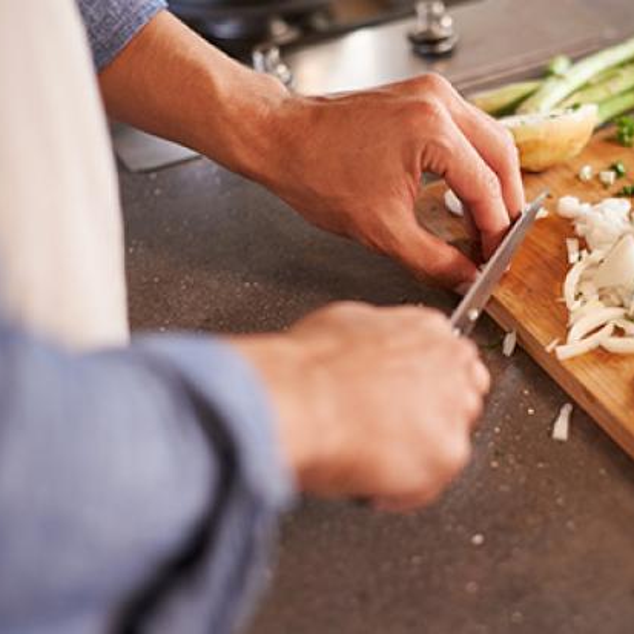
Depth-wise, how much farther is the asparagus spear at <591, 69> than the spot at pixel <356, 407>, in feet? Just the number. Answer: 1.9
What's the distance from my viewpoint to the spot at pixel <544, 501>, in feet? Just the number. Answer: 4.1
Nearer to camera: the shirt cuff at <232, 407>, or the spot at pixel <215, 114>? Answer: shirt cuff at <232, 407>
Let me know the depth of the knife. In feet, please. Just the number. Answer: 4.4
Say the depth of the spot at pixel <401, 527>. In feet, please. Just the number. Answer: 4.0
